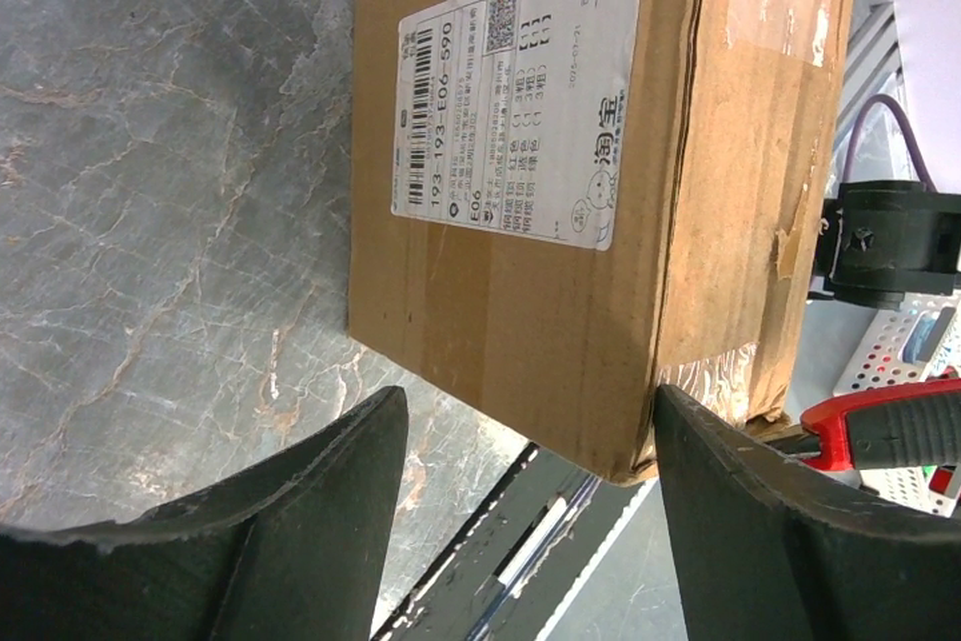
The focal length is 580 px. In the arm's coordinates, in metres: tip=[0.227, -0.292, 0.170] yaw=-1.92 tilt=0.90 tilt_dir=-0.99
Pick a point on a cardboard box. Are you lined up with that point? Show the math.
Cardboard box: at (554, 293)
Going straight down, the gripper lands at: (323, 306)
Offset right in the picture ≈ 0.013 m
Offset up in the picture ≈ 0.025 m
Picture right, in the arm's axes = (cos(yaw), sin(yaw)) = (cos(-1.92), sin(-1.92)) = (-0.342, -0.940)
Picture up, in the arm's axes = (-sin(yaw), cos(yaw)) = (0.940, -0.342)
Move = offset right × picture right + offset up × picture up = 0.013 × (-0.342, -0.940) + 0.025 × (0.940, -0.342) = (0.019, -0.021) m
New position = tip + move = (0.227, -0.292) + (0.019, -0.021) = (0.246, -0.313) m
Distance to move = √(0.019² + (-0.021)²) = 0.028 m
Lined up (within 0.02 m)? 0.028 ≥ 0.02, so no
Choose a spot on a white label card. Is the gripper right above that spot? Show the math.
White label card: at (514, 66)
Going straight down, the gripper lands at: (323, 306)
Offset right in the picture ≈ 0.016 m
Offset up in the picture ≈ 0.087 m
Picture right, in the arm's axes = (cos(yaw), sin(yaw)) = (cos(-1.92), sin(-1.92)) = (-0.342, -0.940)
Picture up, in the arm's axes = (-sin(yaw), cos(yaw)) = (0.940, -0.342)
Move = offset right × picture right + offset up × picture up = 0.016 × (-0.342, -0.940) + 0.087 × (0.940, -0.342) = (0.076, -0.045) m
New position = tip + move = (0.227, -0.292) + (0.076, -0.045) = (0.303, -0.337) m
Distance to move = √(0.076² + (-0.045)²) = 0.088 m
Lined up (within 0.02 m)? 0.088 ≥ 0.02, so no
